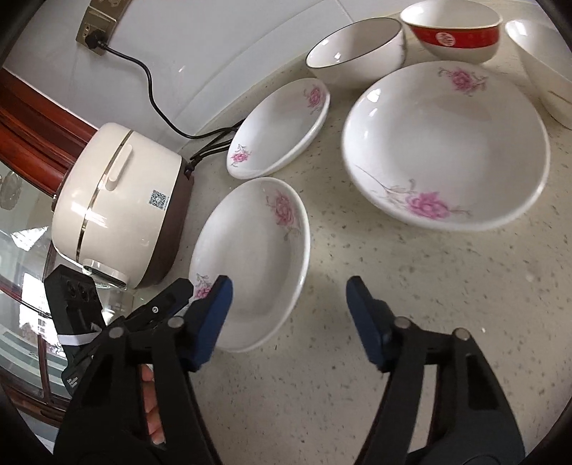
Which is further into the scene, the surface at (253, 282) or the cream rice cooker at (117, 208)? cream rice cooker at (117, 208)
In terms of distance to the camera, which is greater: the white bowl at (357, 49) or the larger plate at (445, 143)? white bowl
the depth at the smaller plate at (282, 125), in millimetres? 229
Range to the surface at (357, 181), in millimetres? 107
what is distance of the surface at (287, 248) to the camera
(Unit: millimetres) 149
Can you tell how far the surface at (253, 292) is from the camera, in millimetres? 154
How far is the larger plate at (445, 143) to the white bowl at (357, 49), in millimetres? 145
Is the surface at (342, 213) nearer to the point the photo was taken from than the surface at (420, 298)? no
